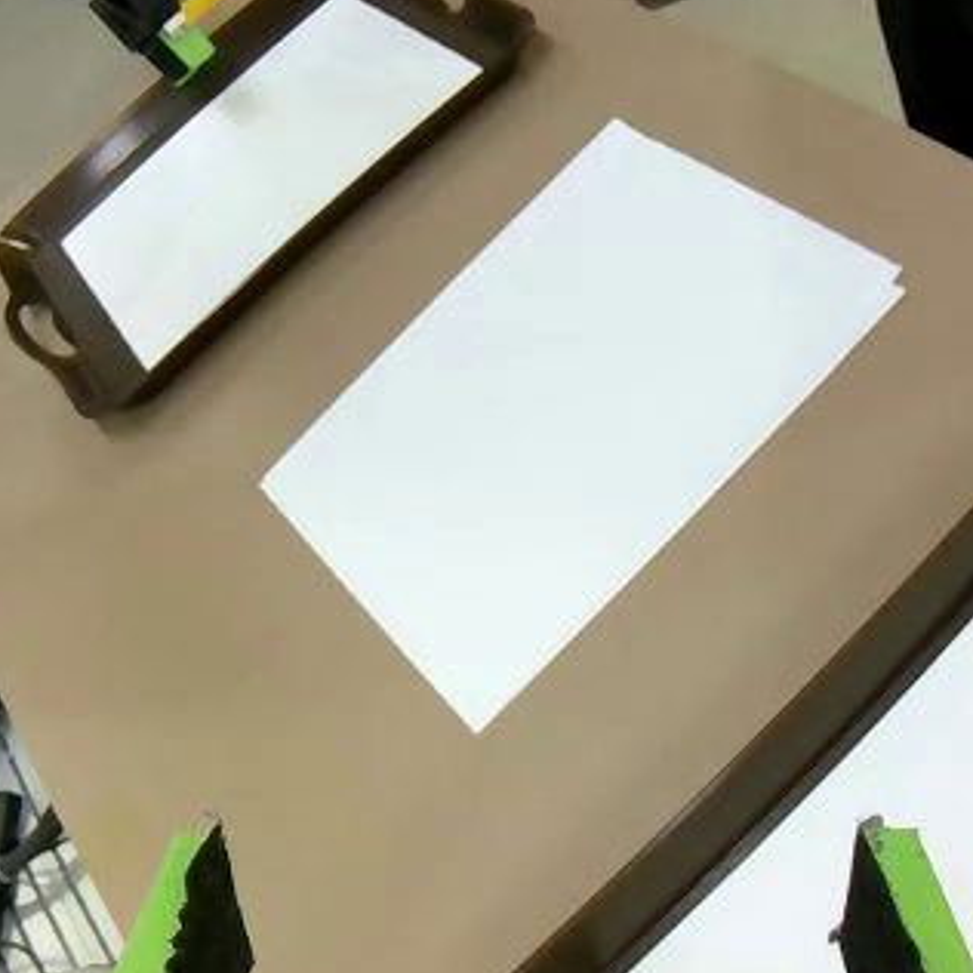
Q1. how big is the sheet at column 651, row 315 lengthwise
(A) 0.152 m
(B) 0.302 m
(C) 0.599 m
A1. (B) 0.302 m

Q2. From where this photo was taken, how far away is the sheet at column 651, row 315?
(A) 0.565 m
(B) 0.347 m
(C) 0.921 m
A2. (A) 0.565 m

